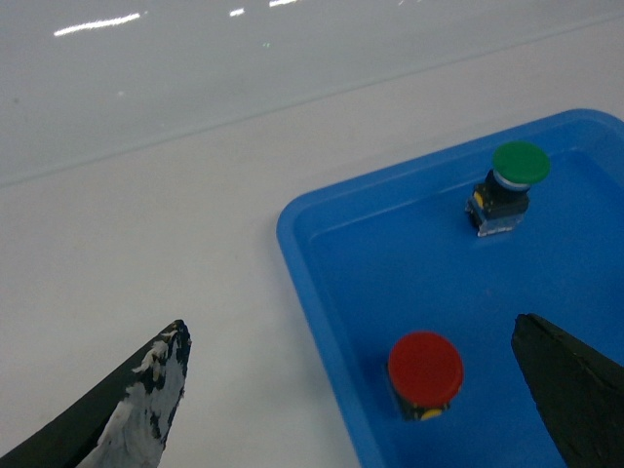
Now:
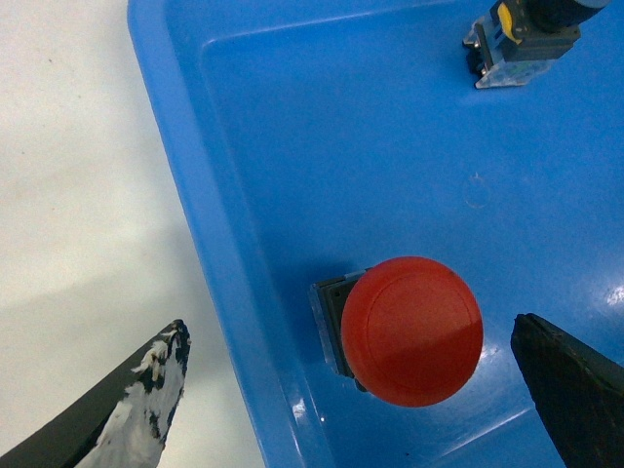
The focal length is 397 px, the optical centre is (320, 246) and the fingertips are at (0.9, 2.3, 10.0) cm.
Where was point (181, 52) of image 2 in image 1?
[301, 244]
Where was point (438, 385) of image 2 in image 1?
[441, 387]
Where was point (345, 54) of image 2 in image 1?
[394, 229]
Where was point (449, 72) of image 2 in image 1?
[460, 229]
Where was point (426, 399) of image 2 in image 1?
[435, 395]
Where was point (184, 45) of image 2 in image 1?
[302, 240]
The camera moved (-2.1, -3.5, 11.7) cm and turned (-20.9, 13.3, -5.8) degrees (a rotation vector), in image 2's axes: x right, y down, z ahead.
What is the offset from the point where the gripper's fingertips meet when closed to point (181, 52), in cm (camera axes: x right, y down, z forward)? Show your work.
Match in image 1: (301, 244)
Lens distortion: small, but the shift is too small to rely on once the turn is undone
Depth by eye ≈ 16.8 cm
Right of the camera ≈ -5.9 cm
Down from the camera ≈ -8.4 cm
Offset = (right, down, depth) - fingertips = (-5.9, -8.4, 16.8) - (0.9, 2.3, 10.0) = (-6.8, -10.7, 6.8) cm
Would closing now pinch that exact spot? no
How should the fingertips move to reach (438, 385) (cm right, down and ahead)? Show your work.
Match in image 1: (441, 387)
Lens distortion: small
Corrected for the turn = (441, 387) rotated by (20.9, -13.3, 5.8) degrees = (334, 240)
Parallax in y = 240 - 385 = -145 px
Pixels from centre = 240 - 246 = -6 px
Depth = (focal length · move down - pixels from centre · move ahead) / parallax = (397 · (-3.5) - (-6) · 11.7) / (-145) = (-1389.5 - (-70.2)) / (-145) = -1319.3 / (-145) = 9.1 cm
Right of the camera = (x - centre x) · depth / focal length = (438 - 320) · 9.1 / 397 = 2.7 cm
Down from the camera = (y - centre y) · depth / focal length = (385 - 246) · 9.1 / 397 = 3.2 cm
Offset = (right, down, depth) - fingertips = (2.7, 3.2, 9.1) - (0.9, 2.3, 10.0) = (1.8, 0.9, -0.9) cm
Would closing now pinch that exact spot? yes
